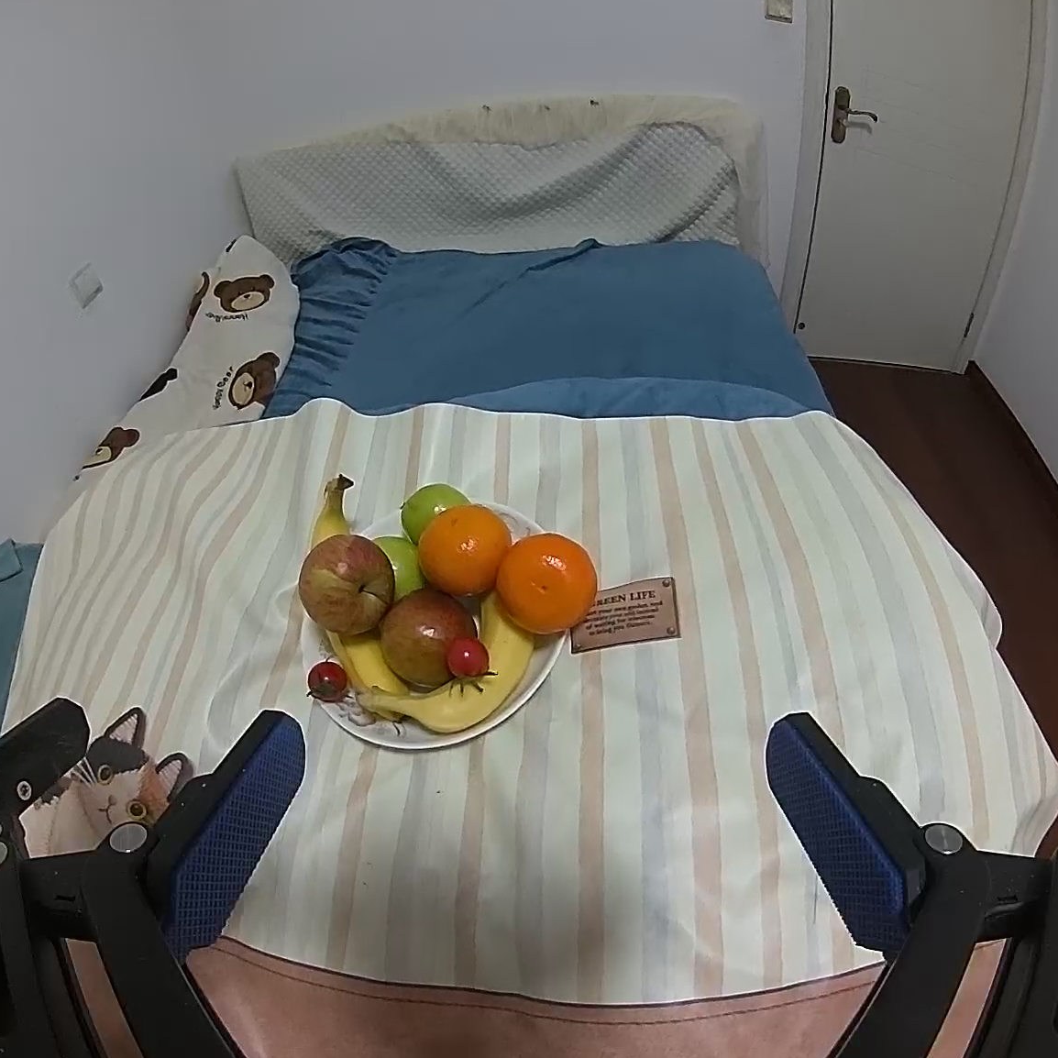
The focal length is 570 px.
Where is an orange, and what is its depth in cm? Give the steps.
Pixel: (545, 579)
Opposite edges: (531, 536), (562, 630)
Size in pixels = √((562 − 531)² + (630 − 536)²) = 99 px
Real size ≈ 6.0 cm
Distance from the camera = focal length × real size / size in pixels = 570 × 6.0 / 99 = 34.5 cm
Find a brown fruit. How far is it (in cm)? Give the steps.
Pixel: (423, 625)
Opposite edges: (400, 676), (447, 595)
Size in pixels = √((447 − 400)² + (676 − 595)²) = 94 px
Real size ≈ 6.1 cm
Distance from the camera = focal length × real size / size in pixels = 570 × 6.1 / 94 = 37.0 cm
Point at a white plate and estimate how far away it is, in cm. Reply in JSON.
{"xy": [407, 736], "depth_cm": 35.2}
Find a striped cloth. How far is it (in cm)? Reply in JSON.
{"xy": [606, 848], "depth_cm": 28.2}
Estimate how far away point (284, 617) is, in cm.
40.3
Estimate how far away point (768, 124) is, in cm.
115.4
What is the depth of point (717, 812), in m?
0.281
